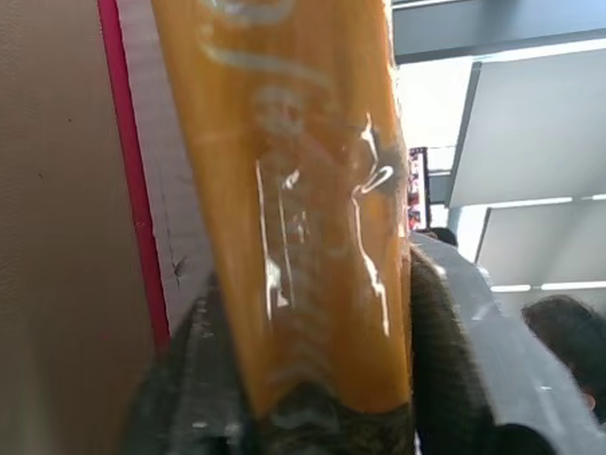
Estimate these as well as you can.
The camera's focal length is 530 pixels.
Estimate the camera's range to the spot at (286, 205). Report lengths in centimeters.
That's 6.0 centimeters.

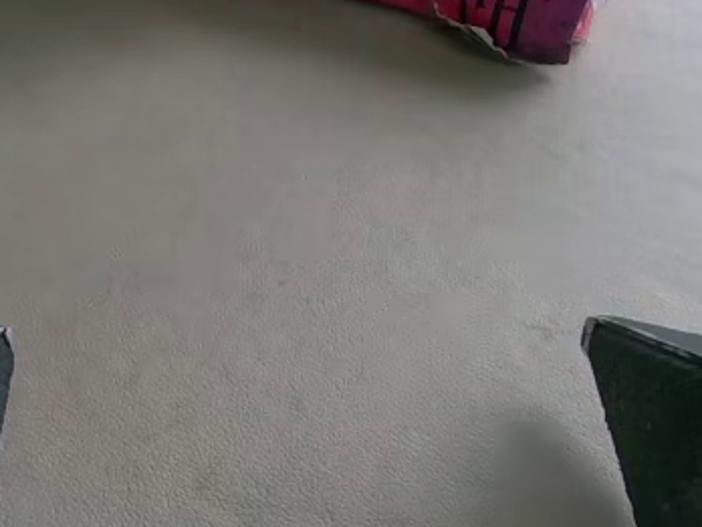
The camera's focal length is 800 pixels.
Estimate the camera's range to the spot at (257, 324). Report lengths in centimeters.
That's 12.0 centimeters.

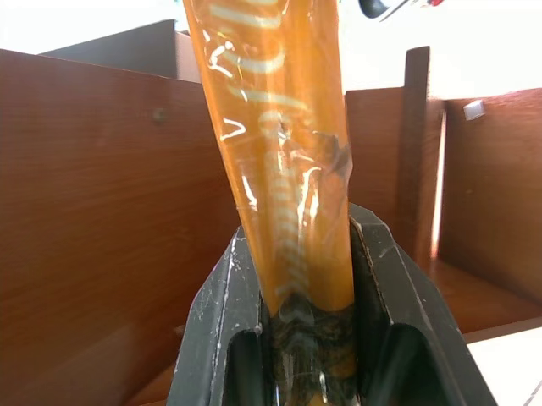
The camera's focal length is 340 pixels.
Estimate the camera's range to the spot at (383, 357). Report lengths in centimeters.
That's 5.9 centimeters.

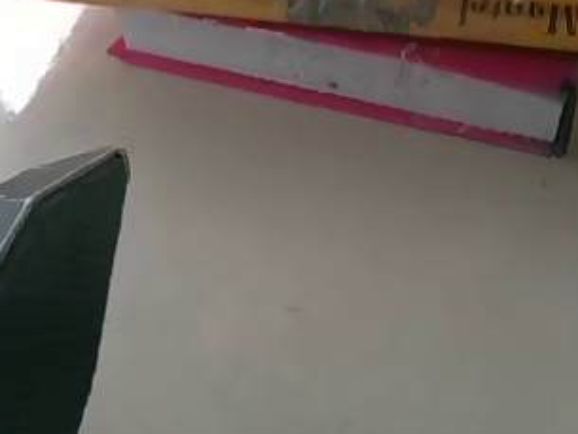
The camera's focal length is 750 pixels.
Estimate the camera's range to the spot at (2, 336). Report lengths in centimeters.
That's 6.9 centimeters.

